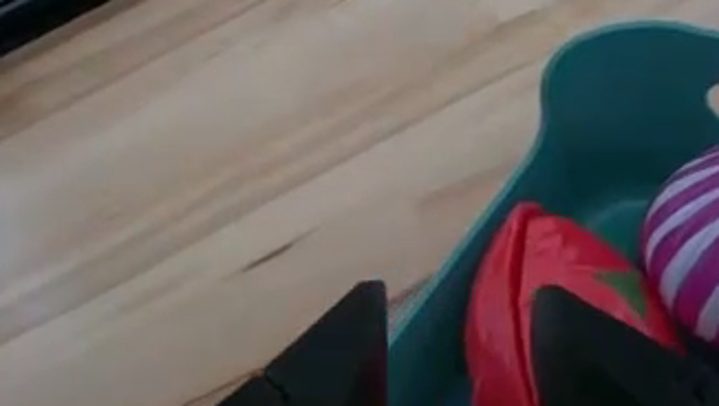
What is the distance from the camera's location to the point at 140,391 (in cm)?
22.9

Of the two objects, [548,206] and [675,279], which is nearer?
[675,279]

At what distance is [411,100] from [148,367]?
0.129m

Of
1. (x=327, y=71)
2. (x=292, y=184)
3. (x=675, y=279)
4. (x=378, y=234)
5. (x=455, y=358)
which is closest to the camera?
(x=675, y=279)

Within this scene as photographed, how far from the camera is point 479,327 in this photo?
6.18 inches

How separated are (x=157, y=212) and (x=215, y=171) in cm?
2.6

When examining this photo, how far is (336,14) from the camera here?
308 millimetres

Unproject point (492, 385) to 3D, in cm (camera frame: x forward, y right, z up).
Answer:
(15.0, 2.8, -3.8)

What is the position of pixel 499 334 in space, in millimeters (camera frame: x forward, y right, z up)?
(152, 30, -28)

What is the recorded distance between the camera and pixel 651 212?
6.22 inches

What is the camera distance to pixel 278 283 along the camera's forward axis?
0.771 ft

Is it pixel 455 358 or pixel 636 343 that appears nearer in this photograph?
pixel 636 343

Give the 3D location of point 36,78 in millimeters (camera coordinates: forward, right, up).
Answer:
(351, -156, 60)

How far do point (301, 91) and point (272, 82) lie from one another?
0.054ft

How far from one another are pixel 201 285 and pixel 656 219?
0.151 metres

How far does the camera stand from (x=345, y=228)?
0.240 metres

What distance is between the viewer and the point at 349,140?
0.262 metres

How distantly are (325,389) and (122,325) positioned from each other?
7.54 inches

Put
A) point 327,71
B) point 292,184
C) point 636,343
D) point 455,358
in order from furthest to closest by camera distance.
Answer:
1. point 327,71
2. point 292,184
3. point 455,358
4. point 636,343

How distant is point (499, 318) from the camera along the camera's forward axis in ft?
0.506

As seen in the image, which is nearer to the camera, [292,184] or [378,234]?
[378,234]

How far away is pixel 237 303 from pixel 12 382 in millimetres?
83

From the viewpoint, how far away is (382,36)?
0.291m
